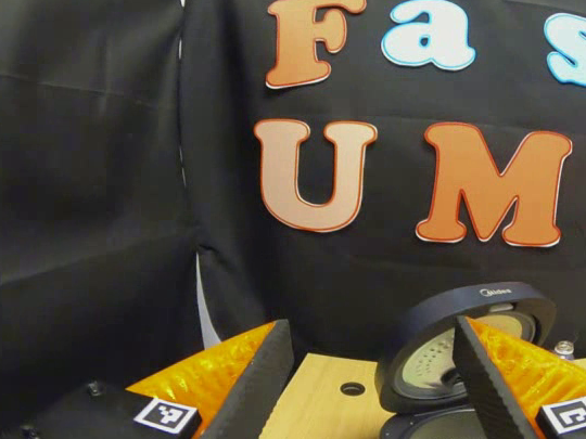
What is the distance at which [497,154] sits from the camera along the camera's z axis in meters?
0.688

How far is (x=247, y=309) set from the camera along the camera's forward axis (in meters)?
1.083

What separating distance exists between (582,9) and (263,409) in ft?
3.702

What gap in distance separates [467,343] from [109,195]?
0.782 meters

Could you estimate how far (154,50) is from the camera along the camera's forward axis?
0.797m

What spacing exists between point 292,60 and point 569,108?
0.733 meters

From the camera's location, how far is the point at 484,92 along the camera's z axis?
0.675 meters

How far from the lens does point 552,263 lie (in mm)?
684

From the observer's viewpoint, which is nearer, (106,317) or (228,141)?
(106,317)

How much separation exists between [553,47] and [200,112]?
3.265 ft

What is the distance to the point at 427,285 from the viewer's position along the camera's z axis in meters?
0.810

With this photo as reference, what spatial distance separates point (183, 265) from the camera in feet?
3.217

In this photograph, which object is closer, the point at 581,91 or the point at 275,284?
the point at 581,91

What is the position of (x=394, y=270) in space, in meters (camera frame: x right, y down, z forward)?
(0.248, 0.149, 0.833)

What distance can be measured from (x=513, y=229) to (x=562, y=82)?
17.61 inches

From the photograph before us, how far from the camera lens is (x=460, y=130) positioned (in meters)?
0.706

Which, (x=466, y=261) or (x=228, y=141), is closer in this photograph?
(x=466, y=261)

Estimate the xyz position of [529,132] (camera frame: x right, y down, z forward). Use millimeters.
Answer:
(550, -225, 652)

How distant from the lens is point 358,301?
2.920ft

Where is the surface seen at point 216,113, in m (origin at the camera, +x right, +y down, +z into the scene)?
(-0.230, -0.333, 0.934)

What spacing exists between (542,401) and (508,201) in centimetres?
77.2
